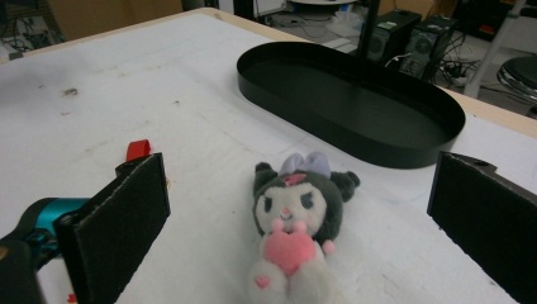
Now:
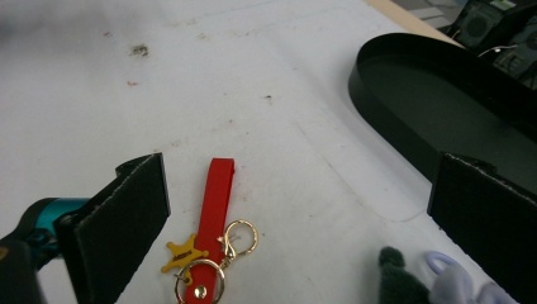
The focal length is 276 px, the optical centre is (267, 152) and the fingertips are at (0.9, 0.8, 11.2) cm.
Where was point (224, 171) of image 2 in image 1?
[140, 148]
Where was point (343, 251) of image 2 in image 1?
[234, 178]
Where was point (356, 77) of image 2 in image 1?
[240, 77]
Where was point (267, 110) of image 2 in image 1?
[176, 110]
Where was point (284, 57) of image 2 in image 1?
[189, 76]
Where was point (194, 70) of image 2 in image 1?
[116, 96]
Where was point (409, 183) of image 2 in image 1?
[284, 131]
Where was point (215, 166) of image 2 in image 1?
[132, 147]
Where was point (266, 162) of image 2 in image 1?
[176, 140]
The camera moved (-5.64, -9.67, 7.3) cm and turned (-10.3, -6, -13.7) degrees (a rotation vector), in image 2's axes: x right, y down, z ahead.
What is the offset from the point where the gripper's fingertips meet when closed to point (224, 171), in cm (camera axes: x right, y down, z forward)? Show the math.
Same point in image 1: (140, 148)
Lens distortion: small
With the camera's turn undone = (140, 148) rotated by (10.3, 6, 13.7) degrees = (181, 73)
Disparity in y = 73 − 171 = -98 px
Pixels from centre = 73 − 152 = -79 px
Depth = (focal length × move down − pixels from centre × move ahead) ÷ disparity = (276 × (-9.67) − (-79) × 7.3) ÷ (-98) = (-2668.92 − (-576.7)) ÷ (-98) = -2092.22 ÷ (-98) = 21.3 cm
Right of the camera = (x − centre x) × depth ÷ focal length = (224 − 267) × 21.3 ÷ 276 = -3.3 cm
Down from the camera = (y − centre y) × depth ÷ focal length = (171 − 152) × 21.3 ÷ 276 = 1.5 cm
Offset = (right, down, depth) − fingertips = (-3.3, 1.5, 21.3) − (0.9, 0.8, 11.2) = (-4.2, 0.7, 10.1) cm
Between the fingers? no
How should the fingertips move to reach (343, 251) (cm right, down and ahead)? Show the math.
Same point in image 1: (234, 178)
Lens distortion: small
With the camera's turn undone = (234, 178) rotated by (10.3, 6, 13.7) degrees = (264, 124)
Disparity in y = 124 − 251 = -127 px
Pixels from centre = 124 − 152 = -28 px
Depth = (focal length × move down − pixels from centre × move ahead) ÷ disparity = (276 × (-9.67) − (-28) × 7.3) ÷ (-127) = (-2668.92 − (-204.4)) ÷ (-127) = -2464.52 ÷ (-127) = 19.4 cm
Right of the camera = (x − centre x) × depth ÷ focal length = (343 − 267) × 19.4 ÷ 276 = 5.3 cm
Down from the camera = (y − centre y) × depth ÷ focal length = (251 − 152) × 19.4 ÷ 276 = 7.0 cm
Offset = (right, down, depth) − fingertips = (5.3, 7.0, 19.4) − (0.9, 0.8, 11.2) = (4.4, 6.2, 8.2) cm
Between the fingers? no
